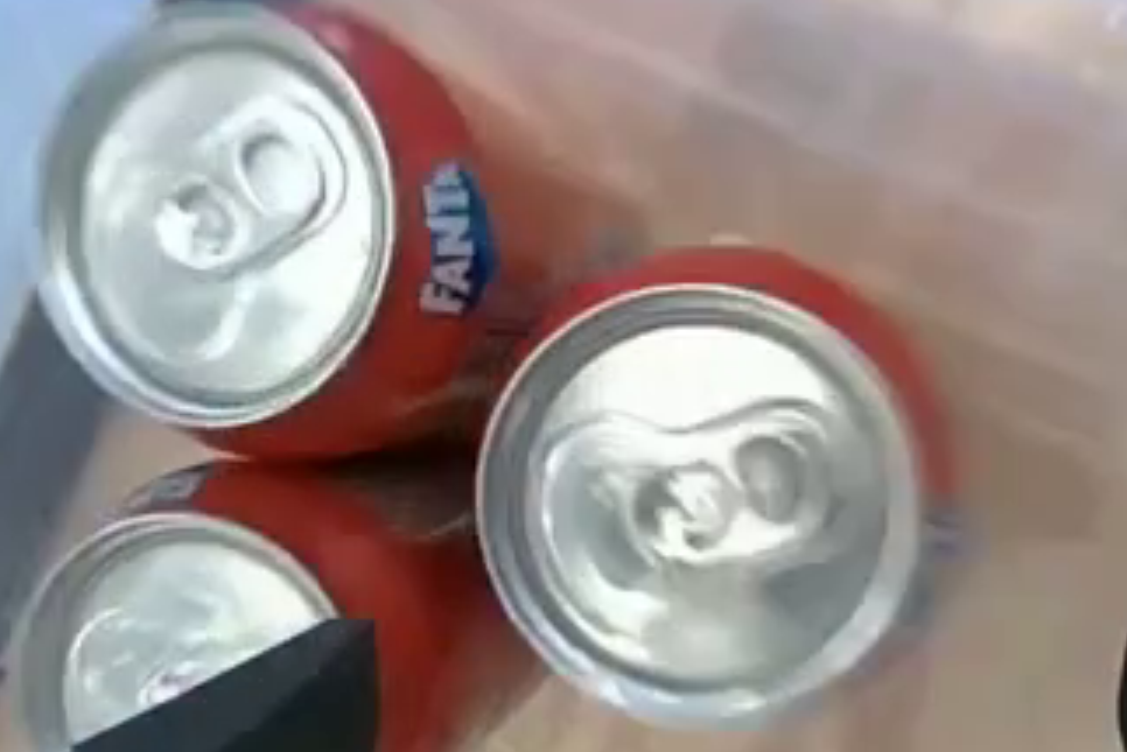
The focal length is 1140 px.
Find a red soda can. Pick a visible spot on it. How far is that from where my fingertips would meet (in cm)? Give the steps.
Where the fingertips would meet: at (713, 675), depth ≈ 11.0 cm
Red soda can: at (306, 257), depth ≈ 14.8 cm
Forward = object depth - fingertip depth = 14.8 - 11.0 = 3.8 cm
Right of the fingertips ≈ -5.0 cm
Down from the fingertips ≈ -4.8 cm
Total distance = √(forward² + right² + down²) = √(3.8² + (-5.0)² + (-4.8)²) = 7.9 cm
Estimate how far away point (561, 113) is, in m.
0.260
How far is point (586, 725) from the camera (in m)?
0.274
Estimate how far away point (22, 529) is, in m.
0.303
